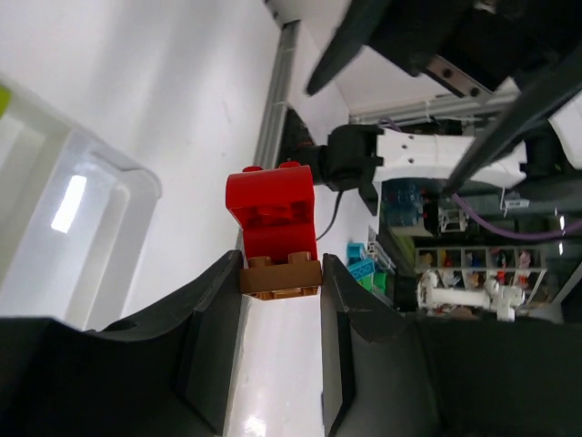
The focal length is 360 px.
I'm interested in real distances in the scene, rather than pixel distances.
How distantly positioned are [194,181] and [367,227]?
0.659 m

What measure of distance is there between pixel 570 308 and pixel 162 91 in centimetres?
599.9

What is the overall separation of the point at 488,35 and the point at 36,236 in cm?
31.4

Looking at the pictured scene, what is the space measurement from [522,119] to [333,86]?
66.2 cm

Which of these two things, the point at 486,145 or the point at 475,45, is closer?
the point at 486,145

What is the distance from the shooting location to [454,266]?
221.48 inches

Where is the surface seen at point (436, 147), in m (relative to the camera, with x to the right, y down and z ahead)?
(0.197, -0.102, 0.485)

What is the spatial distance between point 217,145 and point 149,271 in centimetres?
17.8

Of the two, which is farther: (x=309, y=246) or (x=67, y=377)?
(x=309, y=246)

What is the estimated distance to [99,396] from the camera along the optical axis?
0.047m

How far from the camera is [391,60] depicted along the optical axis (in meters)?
0.221

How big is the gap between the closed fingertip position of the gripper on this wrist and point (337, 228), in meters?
0.628

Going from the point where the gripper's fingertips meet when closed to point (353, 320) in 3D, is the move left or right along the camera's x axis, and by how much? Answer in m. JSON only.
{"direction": "right", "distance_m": 0.020}

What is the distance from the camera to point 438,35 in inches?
7.89

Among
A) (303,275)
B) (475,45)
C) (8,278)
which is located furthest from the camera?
(8,278)

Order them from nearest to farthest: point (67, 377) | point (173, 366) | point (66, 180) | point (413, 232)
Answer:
point (67, 377)
point (173, 366)
point (66, 180)
point (413, 232)

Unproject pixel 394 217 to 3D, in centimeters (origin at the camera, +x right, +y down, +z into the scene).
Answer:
(128.4, -5.8, 445.0)

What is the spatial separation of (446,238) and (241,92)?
5.645 metres

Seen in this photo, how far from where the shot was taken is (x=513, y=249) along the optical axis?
5204 mm

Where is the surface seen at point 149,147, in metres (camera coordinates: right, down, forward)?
(-0.136, -0.072, 0.342)

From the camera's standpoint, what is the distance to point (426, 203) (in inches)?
182.65

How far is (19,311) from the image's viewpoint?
0.235 metres

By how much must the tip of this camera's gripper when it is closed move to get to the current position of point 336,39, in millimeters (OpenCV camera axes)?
(28, -104, 21)

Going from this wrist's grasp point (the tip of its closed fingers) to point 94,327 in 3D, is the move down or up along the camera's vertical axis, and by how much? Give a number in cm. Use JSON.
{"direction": "down", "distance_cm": 6.5}

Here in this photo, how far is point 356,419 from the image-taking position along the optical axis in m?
0.068

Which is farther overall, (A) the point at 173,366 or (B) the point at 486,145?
(B) the point at 486,145

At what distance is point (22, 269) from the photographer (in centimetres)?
23.8
